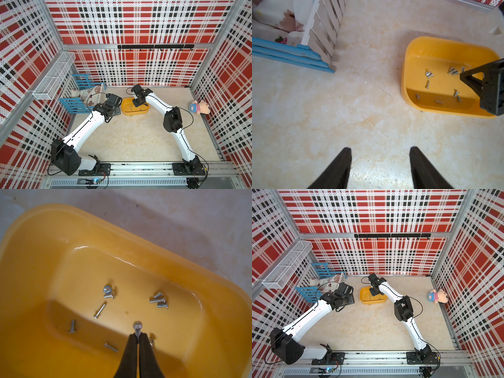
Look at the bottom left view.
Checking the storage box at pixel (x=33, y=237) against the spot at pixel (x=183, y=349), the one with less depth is the storage box at pixel (x=33, y=237).
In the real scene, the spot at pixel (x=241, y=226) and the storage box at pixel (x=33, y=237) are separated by 27.0 centimeters, point to point.
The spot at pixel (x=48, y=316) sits 16.8 centimeters from the camera.
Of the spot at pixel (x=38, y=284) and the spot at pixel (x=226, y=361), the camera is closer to the spot at pixel (x=226, y=361).
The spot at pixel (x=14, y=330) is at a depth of 13.1 centimeters.
